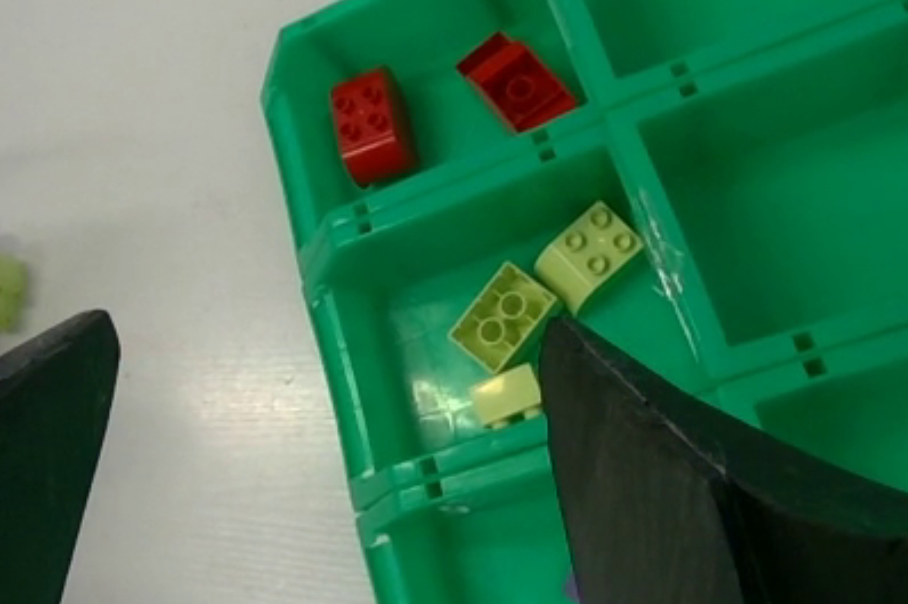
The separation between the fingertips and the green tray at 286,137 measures 348 mm.
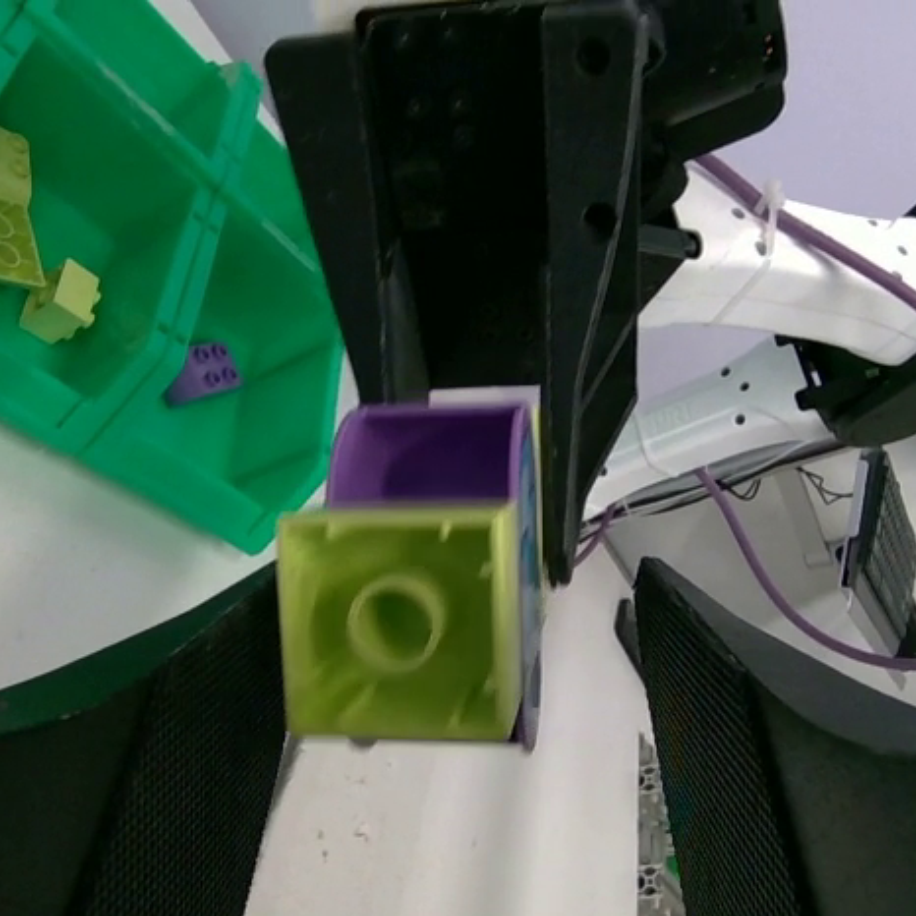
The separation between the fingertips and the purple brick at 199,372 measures 373 mm.
